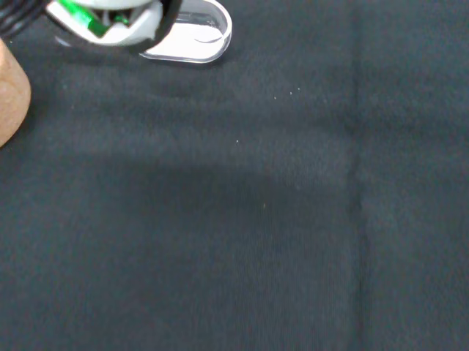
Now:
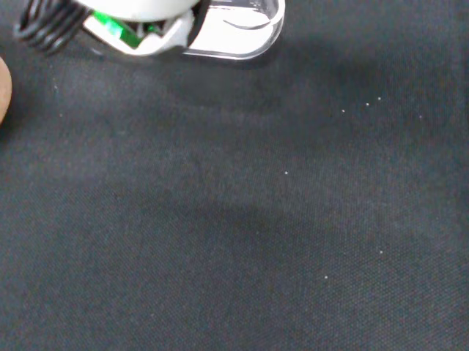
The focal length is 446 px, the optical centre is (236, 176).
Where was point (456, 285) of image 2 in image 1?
[343, 204]
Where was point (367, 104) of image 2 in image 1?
[291, 92]
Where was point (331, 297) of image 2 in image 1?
[268, 216]
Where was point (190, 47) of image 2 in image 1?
[165, 55]
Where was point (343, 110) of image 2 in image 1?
[275, 97]
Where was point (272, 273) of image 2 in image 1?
[230, 205]
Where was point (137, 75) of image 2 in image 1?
[126, 76]
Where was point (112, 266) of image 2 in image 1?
[123, 208]
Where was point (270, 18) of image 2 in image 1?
[221, 33]
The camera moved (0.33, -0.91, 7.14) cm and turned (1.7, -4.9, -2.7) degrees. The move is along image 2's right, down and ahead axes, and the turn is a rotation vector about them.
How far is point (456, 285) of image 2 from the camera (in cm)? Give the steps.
Match in image 1: (343, 204)
Lens distortion: small
Without the rotation = (343, 204) rotated by (-1.7, 4.9, 2.7) degrees = (383, 224)
Parallax in x = 383 - 456 = -73 px
Pixels from centre = 383 - 236 = 147 px
Depth = (focal length * move right - pixels from centre * move ahead) / parallax = (446 * 0.33 - 147 * 7.14) / (-73) = (147.18 - 1049.58) / (-73) = -902.4 / (-73) = 12.4 cm
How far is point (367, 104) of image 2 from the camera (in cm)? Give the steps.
Match in image 1: (291, 92)
Lens distortion: small
Without the rotation = (291, 92) rotated by (-1.7, 4.9, 2.7) degrees = (333, 108)
Parallax in x = 333 - 367 = -34 px
Pixels from centre = 333 - 236 = 97 px
Depth = (focal length * move right - pixels from centre * move ahead) / parallax = (446 * 0.33 - 97 * 7.14) / (-34) = (147.18 - 692.58) / (-34) = -545.4 / (-34) = 16.0 cm
